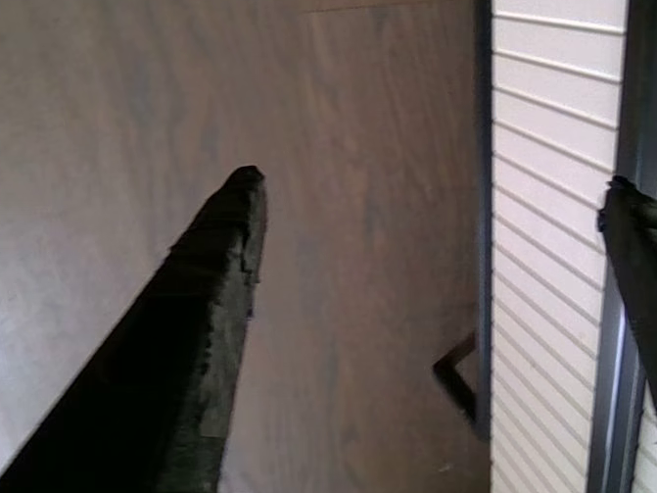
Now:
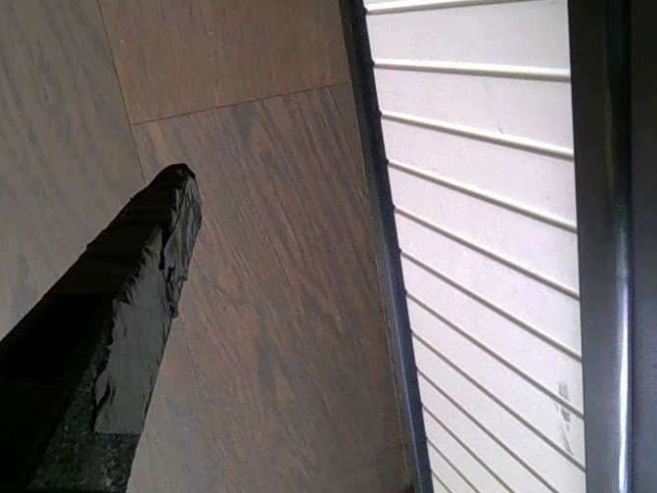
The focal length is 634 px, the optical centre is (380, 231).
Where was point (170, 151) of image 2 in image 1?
[323, 37]
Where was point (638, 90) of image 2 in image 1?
out of view
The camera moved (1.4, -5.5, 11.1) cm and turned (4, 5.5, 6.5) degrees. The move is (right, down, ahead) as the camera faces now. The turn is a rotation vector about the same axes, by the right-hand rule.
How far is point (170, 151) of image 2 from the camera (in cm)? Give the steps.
Same point in image 1: (323, 37)
Lens distortion: small
Corrected for the turn = (323, 37) rotated by (-4, -5.5, -6.5) degrees = (243, 93)
Disparity in x = 243 - 170 = 73 px
Pixels from centre = 243 - 380 = -137 px
Depth = (focal length * move right - pixels from centre * move ahead) / disparity = (634 * 1.4 - (-137) * 11.1) / 73 = (887.6 - (-1520.7)) / 73 = 2408.3 / 73 = 33.0 cm
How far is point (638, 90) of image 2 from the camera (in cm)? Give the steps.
Same point in image 1: out of view, so can't triangulate
Depth ~ 12.5 cm
